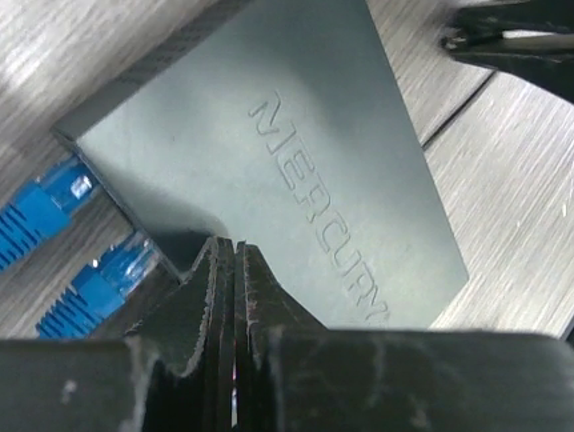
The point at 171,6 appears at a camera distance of 15.1 cm.
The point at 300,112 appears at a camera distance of 15.9 cm.
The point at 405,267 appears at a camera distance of 21.2 cm.
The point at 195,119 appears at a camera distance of 13.8 cm.
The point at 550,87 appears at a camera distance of 18.6 cm.
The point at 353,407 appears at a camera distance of 3.2 cm.
